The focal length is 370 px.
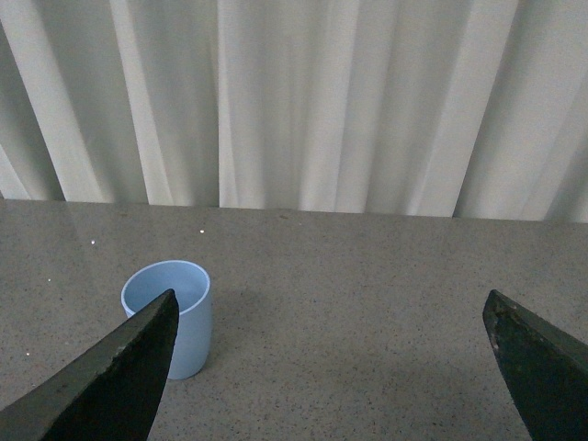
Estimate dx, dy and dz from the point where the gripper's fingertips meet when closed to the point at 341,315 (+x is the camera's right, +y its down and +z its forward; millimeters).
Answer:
(50, 89, 348)

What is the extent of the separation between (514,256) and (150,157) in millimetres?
606

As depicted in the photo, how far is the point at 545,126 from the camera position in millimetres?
563

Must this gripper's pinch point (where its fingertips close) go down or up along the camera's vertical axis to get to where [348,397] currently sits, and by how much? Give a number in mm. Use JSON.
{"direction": "down", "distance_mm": 146}

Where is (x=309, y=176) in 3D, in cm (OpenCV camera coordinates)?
(2.7, -8.4, 63.3)

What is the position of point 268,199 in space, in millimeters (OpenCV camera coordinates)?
(-46, -48, 676)

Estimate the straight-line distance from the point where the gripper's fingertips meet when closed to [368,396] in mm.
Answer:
301

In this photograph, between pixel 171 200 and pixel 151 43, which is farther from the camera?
pixel 171 200

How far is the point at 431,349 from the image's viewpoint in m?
0.409

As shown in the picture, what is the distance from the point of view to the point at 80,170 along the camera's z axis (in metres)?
0.628

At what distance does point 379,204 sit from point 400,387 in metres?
0.376

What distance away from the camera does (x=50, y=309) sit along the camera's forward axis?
1.453 feet

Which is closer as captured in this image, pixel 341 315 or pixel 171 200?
pixel 341 315

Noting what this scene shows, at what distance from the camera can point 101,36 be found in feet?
1.724

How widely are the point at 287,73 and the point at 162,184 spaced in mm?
282

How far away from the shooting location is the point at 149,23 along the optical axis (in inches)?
19.41

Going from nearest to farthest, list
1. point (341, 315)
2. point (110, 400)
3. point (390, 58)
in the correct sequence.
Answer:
point (110, 400) → point (341, 315) → point (390, 58)

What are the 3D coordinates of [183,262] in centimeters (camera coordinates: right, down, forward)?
(-10.9, 3.6, 36.2)

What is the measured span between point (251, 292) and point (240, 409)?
0.533 ft

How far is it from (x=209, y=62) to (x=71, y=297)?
0.384 m

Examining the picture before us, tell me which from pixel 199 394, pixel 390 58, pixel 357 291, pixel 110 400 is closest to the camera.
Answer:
pixel 110 400

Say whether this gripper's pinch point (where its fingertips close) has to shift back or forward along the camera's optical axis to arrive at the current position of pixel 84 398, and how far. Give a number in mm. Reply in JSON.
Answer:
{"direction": "back", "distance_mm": 40}

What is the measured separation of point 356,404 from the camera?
349 mm

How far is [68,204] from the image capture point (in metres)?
0.668

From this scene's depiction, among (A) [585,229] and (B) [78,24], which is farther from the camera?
(A) [585,229]

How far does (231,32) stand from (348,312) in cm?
40.1

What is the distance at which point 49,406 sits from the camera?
0.060 metres
